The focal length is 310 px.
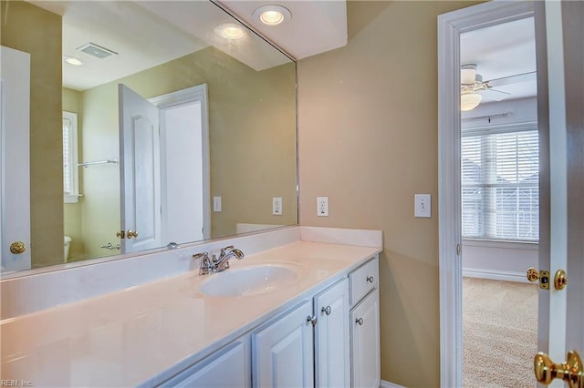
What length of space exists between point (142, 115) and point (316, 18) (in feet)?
3.32

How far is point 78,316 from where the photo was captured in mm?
835

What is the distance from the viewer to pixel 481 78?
10.8 feet

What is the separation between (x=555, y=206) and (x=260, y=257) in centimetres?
125

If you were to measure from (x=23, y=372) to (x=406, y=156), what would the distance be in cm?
167

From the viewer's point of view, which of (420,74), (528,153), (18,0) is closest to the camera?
(18,0)

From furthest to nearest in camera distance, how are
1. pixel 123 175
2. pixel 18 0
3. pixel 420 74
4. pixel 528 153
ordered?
pixel 528 153
pixel 420 74
pixel 123 175
pixel 18 0

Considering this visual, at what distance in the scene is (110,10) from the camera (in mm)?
1191

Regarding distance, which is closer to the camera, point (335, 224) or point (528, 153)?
point (335, 224)

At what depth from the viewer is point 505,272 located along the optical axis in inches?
160

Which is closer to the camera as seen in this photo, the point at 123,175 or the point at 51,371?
the point at 51,371

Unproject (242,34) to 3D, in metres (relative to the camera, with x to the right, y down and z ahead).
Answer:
(-0.29, -0.92, 1.76)

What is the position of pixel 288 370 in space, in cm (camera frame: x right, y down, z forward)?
(-1, 56, 96)

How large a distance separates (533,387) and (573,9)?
2.18 m

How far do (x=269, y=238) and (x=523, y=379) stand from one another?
183 cm

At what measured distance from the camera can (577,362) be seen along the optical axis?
0.51 m

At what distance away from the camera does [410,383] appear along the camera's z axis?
65.6 inches

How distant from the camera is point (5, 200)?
903 mm

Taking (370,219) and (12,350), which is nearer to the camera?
(12,350)

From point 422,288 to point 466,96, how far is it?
228cm

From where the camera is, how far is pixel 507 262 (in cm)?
405

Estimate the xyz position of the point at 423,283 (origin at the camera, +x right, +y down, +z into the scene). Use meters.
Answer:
(0.71, 0.48, 1.63)

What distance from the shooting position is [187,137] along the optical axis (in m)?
1.60
